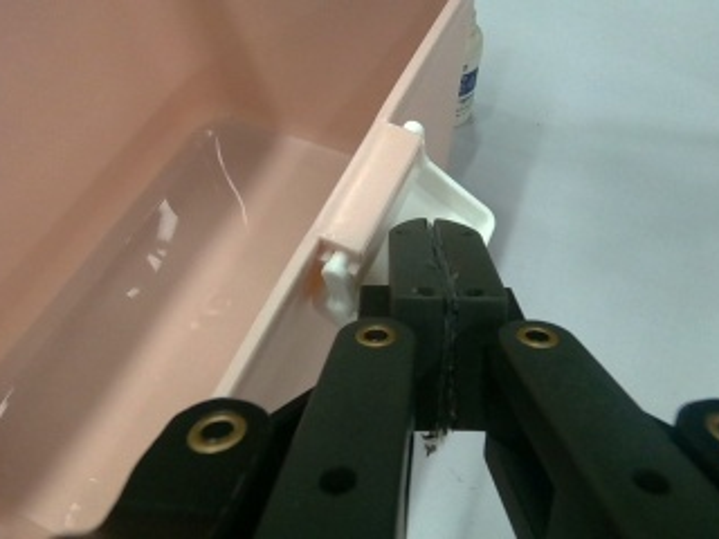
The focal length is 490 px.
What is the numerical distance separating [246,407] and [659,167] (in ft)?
0.89

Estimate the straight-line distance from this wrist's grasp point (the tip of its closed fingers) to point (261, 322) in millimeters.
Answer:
41

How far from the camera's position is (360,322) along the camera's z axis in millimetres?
80

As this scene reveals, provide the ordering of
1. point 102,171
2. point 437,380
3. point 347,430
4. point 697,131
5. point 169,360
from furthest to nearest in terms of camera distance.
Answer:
point 697,131 > point 102,171 > point 169,360 > point 437,380 > point 347,430

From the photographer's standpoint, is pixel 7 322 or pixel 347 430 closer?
pixel 347 430

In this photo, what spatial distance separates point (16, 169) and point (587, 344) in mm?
250

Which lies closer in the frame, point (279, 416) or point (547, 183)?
point (279, 416)

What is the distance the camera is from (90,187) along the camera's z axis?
23.9 centimetres

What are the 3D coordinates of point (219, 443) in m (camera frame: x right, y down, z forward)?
(-0.017, 0.021, 0.059)

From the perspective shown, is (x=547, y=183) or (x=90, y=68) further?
(x=547, y=183)

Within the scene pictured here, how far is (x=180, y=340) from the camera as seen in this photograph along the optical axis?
0.22 metres

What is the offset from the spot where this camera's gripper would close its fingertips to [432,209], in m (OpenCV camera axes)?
(0.003, -0.009, 0.003)

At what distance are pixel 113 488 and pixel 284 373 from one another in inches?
5.54

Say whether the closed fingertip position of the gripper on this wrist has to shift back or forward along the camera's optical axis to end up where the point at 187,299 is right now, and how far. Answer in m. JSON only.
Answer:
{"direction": "forward", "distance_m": 0.124}

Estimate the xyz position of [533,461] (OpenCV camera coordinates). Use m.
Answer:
(0.025, 0.027, 0.068)

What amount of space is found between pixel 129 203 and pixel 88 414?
0.10 meters

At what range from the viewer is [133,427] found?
0.20 m

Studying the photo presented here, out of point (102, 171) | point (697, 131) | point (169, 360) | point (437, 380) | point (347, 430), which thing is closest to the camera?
point (347, 430)

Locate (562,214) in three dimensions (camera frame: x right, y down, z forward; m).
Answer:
(0.105, -0.028, 0.243)

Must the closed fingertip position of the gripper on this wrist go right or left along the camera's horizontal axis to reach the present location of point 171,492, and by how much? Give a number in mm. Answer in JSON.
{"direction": "left", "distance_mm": 33}

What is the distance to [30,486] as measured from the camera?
196 mm

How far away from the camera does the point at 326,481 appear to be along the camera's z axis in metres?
0.05

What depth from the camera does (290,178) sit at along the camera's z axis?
0.860ft

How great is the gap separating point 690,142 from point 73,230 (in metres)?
0.33

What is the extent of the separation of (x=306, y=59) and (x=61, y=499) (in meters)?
0.21

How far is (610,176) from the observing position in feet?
0.83

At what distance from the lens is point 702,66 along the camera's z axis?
0.29 meters
